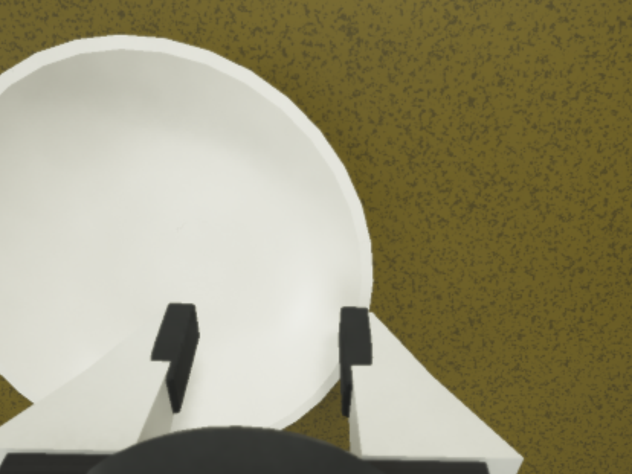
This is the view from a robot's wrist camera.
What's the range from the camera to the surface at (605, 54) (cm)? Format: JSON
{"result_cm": 14.3}
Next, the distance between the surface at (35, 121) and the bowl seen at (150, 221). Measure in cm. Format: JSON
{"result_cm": 4.1}
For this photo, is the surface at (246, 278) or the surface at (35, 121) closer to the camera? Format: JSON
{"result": "surface at (35, 121)"}
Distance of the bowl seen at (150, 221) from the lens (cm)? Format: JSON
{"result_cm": 15.9}
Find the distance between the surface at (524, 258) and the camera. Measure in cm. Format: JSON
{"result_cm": 16.1}
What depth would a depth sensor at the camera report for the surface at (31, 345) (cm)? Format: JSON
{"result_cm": 15.8}
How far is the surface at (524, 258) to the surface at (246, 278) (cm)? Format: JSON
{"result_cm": 8.8}
